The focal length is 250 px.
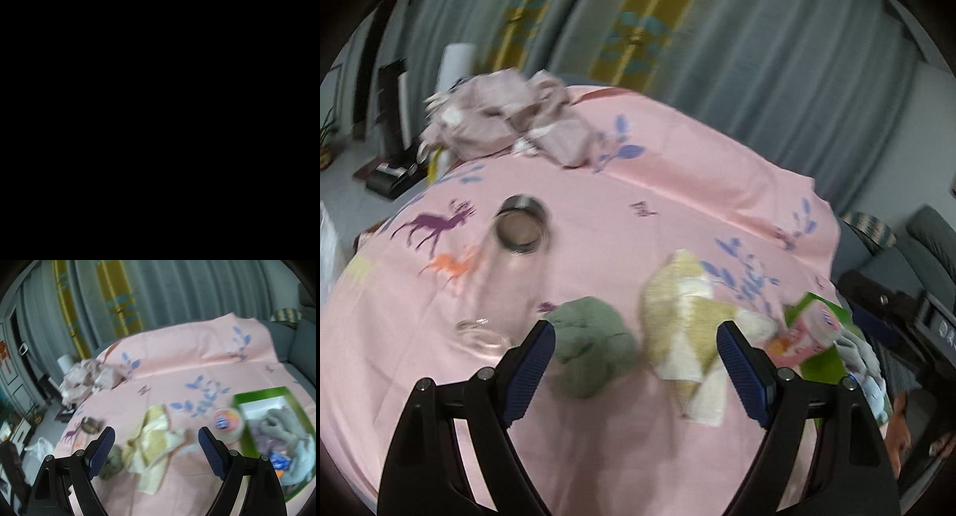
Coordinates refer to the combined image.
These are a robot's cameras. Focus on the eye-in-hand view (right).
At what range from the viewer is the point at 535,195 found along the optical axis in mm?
349

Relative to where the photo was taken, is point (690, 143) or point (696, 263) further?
point (690, 143)

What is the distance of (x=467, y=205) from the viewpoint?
0.881ft

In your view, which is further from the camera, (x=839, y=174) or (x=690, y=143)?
(x=839, y=174)

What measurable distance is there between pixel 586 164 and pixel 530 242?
34.9cm

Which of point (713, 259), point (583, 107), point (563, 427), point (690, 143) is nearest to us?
point (563, 427)

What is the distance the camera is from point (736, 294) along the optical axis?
0.371 metres

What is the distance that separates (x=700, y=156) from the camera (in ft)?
1.792

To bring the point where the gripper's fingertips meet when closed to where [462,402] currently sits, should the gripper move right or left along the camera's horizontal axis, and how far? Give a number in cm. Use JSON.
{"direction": "left", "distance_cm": 5.8}

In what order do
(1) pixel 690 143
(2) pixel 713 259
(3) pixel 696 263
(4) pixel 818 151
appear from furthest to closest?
1. (4) pixel 818 151
2. (1) pixel 690 143
3. (2) pixel 713 259
4. (3) pixel 696 263

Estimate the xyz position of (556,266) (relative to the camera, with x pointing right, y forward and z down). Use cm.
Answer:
(-9.4, 27.1, 0.7)

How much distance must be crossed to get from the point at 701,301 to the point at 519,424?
23.2cm

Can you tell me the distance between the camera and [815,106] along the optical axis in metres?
0.758

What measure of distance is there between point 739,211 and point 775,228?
4.87 inches

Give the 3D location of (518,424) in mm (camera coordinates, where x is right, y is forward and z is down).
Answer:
(-90, 135, 123)

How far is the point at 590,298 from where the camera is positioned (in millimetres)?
237

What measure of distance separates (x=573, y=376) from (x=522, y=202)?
18.2 cm

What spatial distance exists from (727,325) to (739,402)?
0.618 feet

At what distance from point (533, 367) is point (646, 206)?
0.418m

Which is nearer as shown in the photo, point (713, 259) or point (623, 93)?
point (713, 259)

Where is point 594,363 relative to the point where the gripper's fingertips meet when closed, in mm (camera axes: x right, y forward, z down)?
(-33, 39, 43)

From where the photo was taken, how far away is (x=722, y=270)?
0.407m

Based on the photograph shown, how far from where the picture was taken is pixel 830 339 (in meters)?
0.213

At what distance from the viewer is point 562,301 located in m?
0.240

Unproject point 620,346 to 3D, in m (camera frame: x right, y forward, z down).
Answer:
(-0.016, 0.206, 0.076)

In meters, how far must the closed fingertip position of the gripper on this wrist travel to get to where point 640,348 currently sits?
0.117

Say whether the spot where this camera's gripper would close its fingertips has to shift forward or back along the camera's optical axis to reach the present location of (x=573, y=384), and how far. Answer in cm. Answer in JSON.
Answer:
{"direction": "forward", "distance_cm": 3.5}
